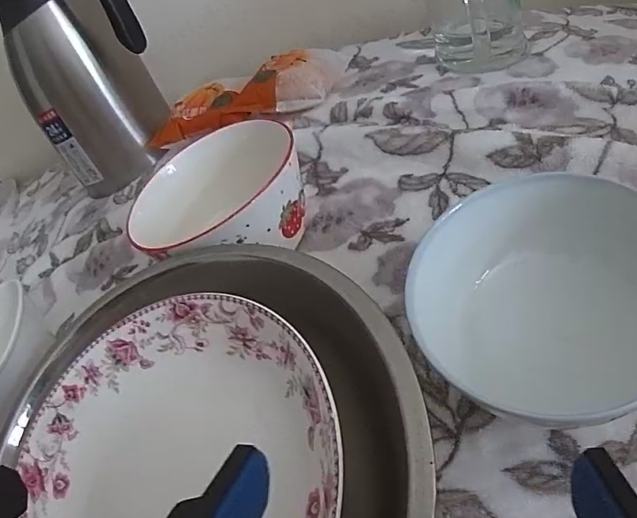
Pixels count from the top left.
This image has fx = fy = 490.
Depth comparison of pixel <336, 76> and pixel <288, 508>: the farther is pixel <336, 76>.
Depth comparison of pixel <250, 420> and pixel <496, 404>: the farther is pixel <250, 420>.
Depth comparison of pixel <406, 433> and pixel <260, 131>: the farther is pixel <260, 131>.
